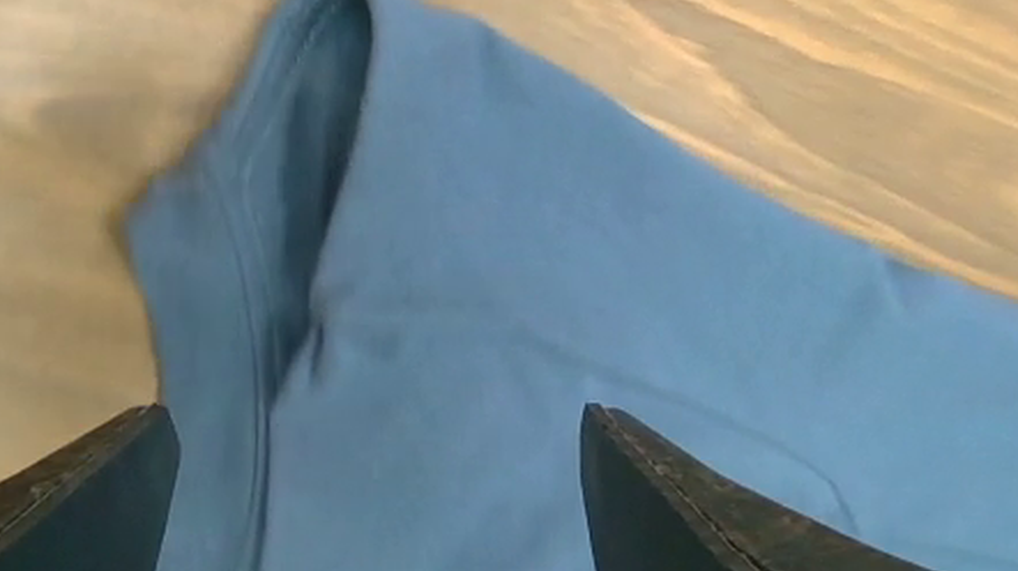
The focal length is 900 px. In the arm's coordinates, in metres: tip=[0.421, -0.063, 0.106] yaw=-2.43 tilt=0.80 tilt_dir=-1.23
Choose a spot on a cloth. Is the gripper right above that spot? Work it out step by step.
Cloth: pixel (422, 249)
Where the gripper would land: (266, 340)
Gap right in the image ≈ 0.043 m
Gap up in the image ≈ 0.022 m
Image right, in the arm's axes = (cos(yaw), sin(yaw)) = (cos(-2.43), sin(-2.43)) = (-0.757, -0.653)
Image up, in the arm's axes = (-sin(yaw), cos(yaw)) = (0.653, -0.757)
Move = gap right · image right + gap up · image up = 0.043 · (-0.757, -0.653) + 0.022 · (0.653, -0.757) = (-0.018, -0.045) m
Target = tip + move = (0.421, -0.063) + (-0.018, -0.045) = (0.403, -0.108) m
Distance to move = √((-0.018)² + (-0.045)²) = 0.048 m
Lined up (within 0.02 m)? 0.048 ≥ 0.02, so no
